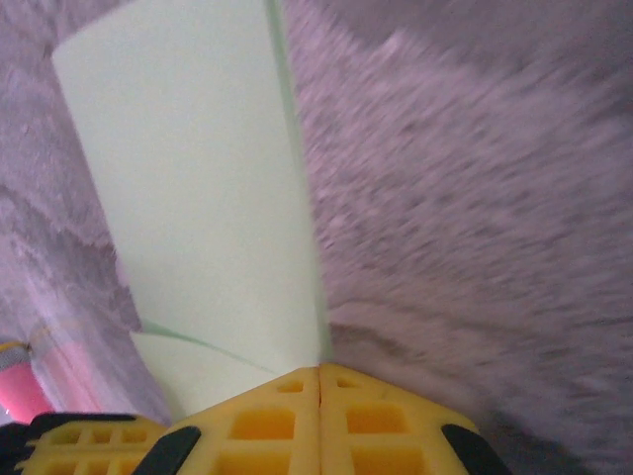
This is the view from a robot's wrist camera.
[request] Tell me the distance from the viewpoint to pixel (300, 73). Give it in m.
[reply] approx. 0.073 meters
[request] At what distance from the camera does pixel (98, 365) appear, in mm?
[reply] approx. 238 millimeters
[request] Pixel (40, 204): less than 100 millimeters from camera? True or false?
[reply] false
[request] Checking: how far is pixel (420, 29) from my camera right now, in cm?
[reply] approx. 5.6 centimeters
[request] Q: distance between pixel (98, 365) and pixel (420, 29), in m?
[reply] approx. 0.260 meters
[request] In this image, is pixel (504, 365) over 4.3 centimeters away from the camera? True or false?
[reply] true
